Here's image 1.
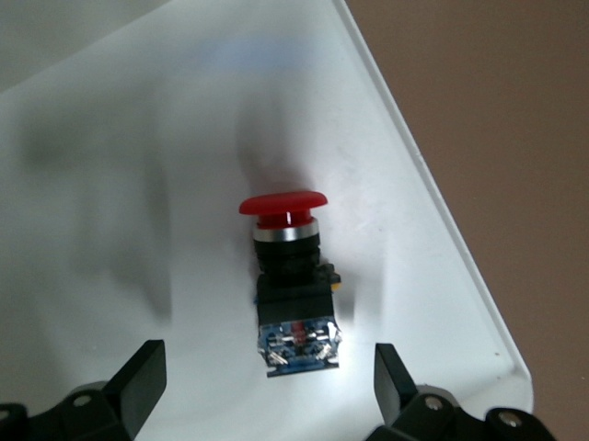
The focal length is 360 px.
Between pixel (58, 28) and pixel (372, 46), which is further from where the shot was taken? Pixel (372, 46)
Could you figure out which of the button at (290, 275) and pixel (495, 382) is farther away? Pixel (495, 382)
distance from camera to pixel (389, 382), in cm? 12.2 centimetres
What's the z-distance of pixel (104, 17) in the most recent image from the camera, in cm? 16.5 centimetres
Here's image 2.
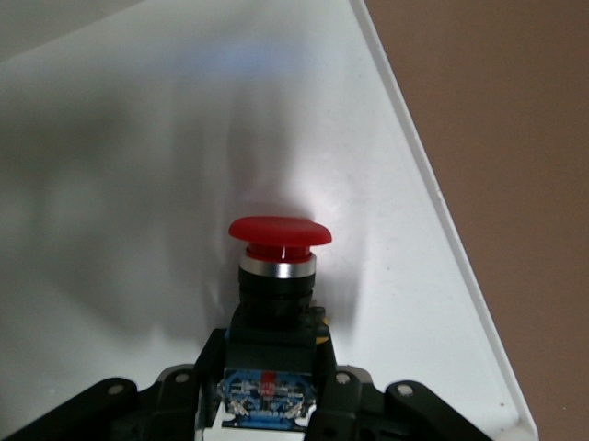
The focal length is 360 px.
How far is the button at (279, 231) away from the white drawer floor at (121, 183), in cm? 7.3 centimetres
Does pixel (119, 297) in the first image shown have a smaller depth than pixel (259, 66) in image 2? No
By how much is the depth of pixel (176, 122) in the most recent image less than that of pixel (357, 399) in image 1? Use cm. 4.4 centimetres
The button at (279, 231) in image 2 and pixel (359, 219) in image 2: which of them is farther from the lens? Pixel (359, 219) in image 2
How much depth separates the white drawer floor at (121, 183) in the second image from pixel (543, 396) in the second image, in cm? 4.3 centimetres
